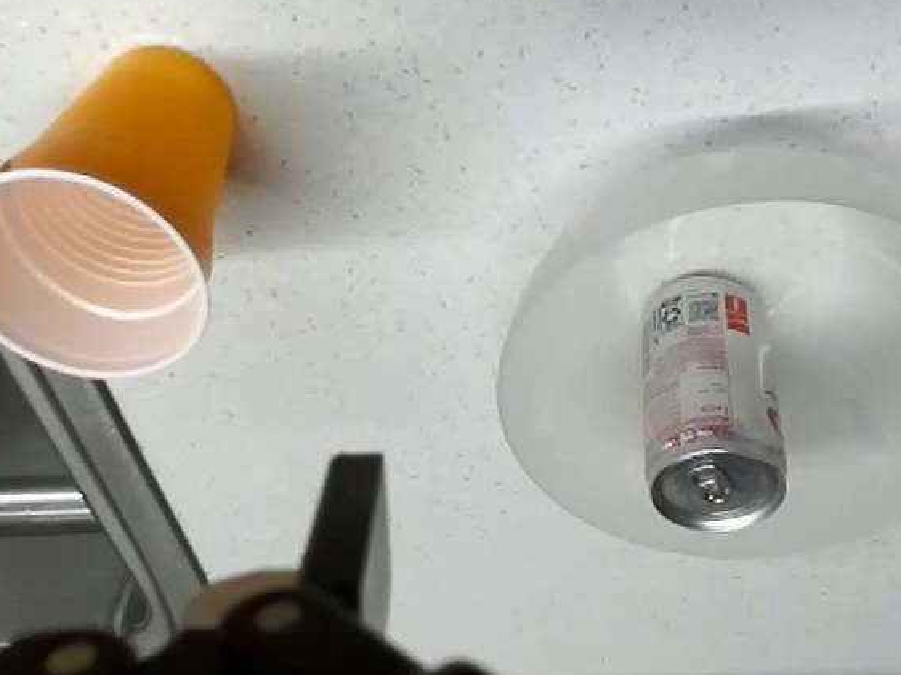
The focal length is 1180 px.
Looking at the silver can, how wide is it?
5.2 cm
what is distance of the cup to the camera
44.5 cm
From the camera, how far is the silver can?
46.9 cm
